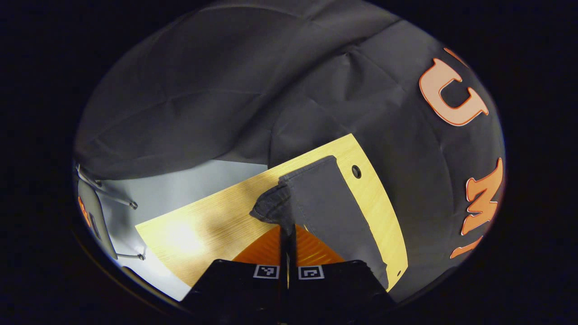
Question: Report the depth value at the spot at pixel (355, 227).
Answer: About 14.5 inches.

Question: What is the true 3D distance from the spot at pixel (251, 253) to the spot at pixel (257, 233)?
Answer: About 7.6 inches.

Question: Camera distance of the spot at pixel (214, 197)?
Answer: About 10.0 inches.

